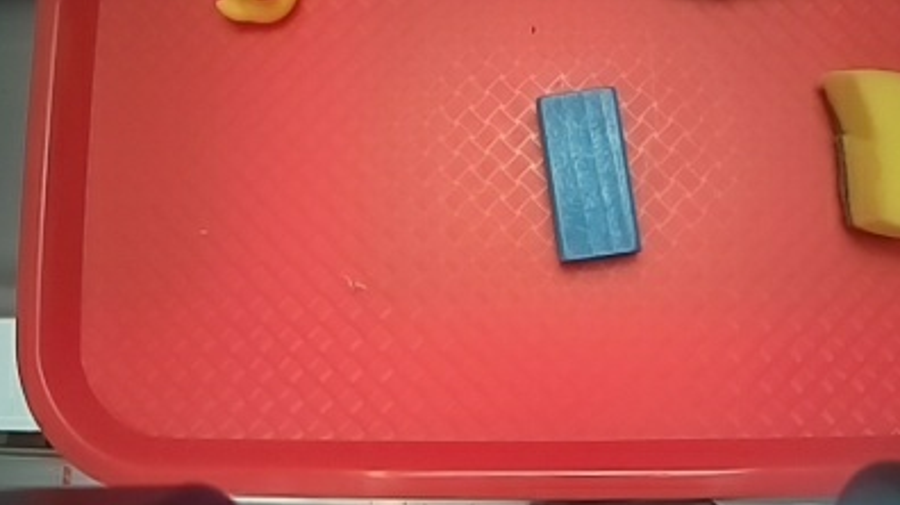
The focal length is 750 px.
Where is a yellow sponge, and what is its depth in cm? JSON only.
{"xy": [896, 153], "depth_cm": 25.1}
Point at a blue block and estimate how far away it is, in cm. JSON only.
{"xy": [589, 174], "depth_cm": 27.0}
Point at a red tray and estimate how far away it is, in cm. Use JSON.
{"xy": [510, 446], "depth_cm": 27.3}
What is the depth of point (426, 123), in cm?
28.8
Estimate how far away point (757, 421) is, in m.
0.273
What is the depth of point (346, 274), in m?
0.282
